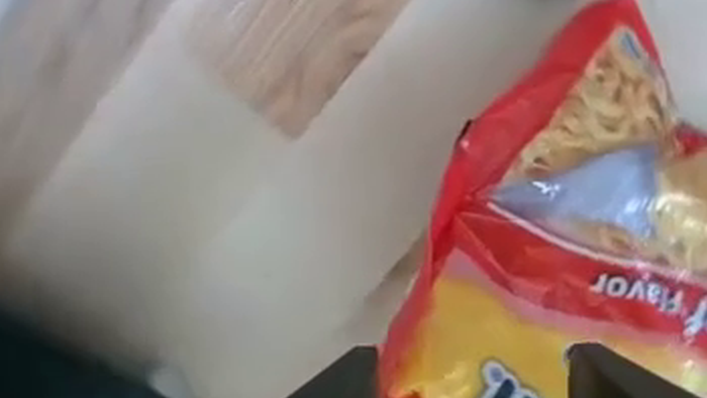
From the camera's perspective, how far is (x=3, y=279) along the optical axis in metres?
0.19

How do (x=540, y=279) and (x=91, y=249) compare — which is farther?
(x=91, y=249)

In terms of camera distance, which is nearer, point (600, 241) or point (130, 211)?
point (600, 241)

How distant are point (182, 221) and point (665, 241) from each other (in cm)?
12.4

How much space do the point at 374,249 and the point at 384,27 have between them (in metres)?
0.06

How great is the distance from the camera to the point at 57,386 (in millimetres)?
171

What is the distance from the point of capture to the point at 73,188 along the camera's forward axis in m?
0.18

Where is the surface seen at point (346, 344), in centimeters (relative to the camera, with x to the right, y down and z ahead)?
(-0.2, 4.4, 19.7)

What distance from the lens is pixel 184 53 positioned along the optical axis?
0.17 m

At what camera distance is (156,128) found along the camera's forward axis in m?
0.18

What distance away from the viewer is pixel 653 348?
0.14 metres

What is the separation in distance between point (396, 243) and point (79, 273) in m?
0.09

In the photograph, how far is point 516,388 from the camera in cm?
12.9

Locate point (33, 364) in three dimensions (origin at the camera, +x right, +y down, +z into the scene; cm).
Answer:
(-8.0, 4.2, 17.0)

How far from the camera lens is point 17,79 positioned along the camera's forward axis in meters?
0.17

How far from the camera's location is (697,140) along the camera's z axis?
0.503ft

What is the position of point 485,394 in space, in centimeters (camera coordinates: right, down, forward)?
(2.7, 4.0, 12.7)

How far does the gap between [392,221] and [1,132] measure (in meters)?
0.10

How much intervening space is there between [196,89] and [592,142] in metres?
0.10

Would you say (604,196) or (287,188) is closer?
(604,196)

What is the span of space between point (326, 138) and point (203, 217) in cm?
4.0
